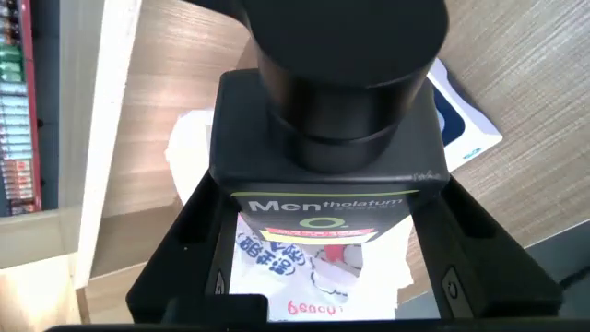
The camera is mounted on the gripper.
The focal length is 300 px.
How much farther than pixel column 537, row 184 is pixel column 52, row 231 from the camera in cm?
around 41.9 cm
Need depth of pixel column 389, row 201 from the camera. (Unit: cm)
around 8.9 cm
Tell me the distance between pixel column 194, row 64 and pixel column 52, row 231. (Unit: cm)
around 54.6 cm
Estimate the real-world distance between pixel column 291, row 297 and pixel column 389, row 201. (Unit: cm)
around 34.6 cm
Determine the distance from pixel column 236, row 88 to pixel column 537, row 184. (Unit: cm)
around 28.2 cm
